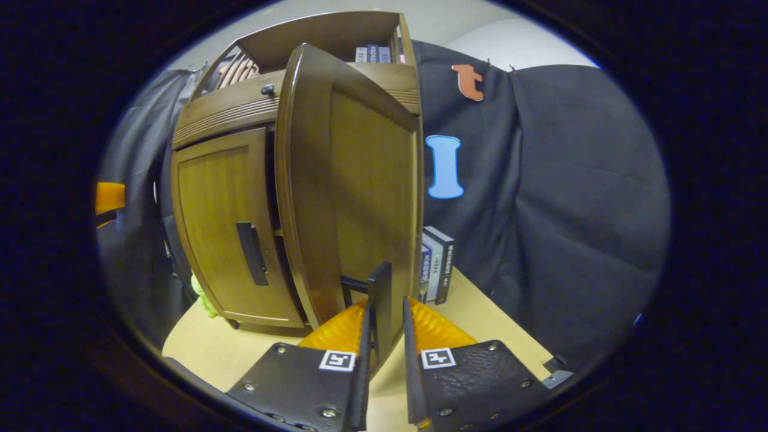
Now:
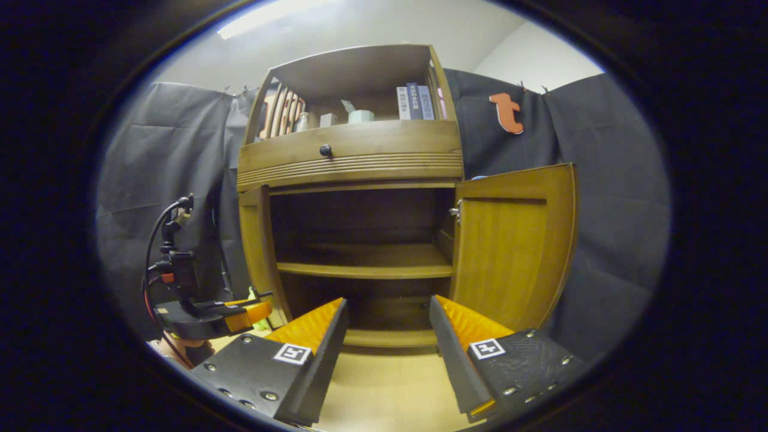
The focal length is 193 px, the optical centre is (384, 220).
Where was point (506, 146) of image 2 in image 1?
[464, 110]
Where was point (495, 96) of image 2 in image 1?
[458, 66]
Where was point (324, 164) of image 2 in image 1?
[263, 104]
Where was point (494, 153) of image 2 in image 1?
[451, 116]
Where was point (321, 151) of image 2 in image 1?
[263, 92]
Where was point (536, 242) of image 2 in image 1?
moved
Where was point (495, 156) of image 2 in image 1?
[452, 118]
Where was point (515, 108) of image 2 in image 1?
[477, 78]
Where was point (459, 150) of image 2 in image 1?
[417, 90]
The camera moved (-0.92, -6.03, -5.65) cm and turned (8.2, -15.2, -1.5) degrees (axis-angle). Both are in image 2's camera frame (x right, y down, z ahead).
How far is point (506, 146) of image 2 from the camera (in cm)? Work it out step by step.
In image 1: (464, 110)
Lens distortion: too large to triangulate
Depth ~ 66.3 cm
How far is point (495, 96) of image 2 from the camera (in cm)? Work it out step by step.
In image 1: (458, 66)
Lens distortion: too large to triangulate
Depth ~ 66.2 cm
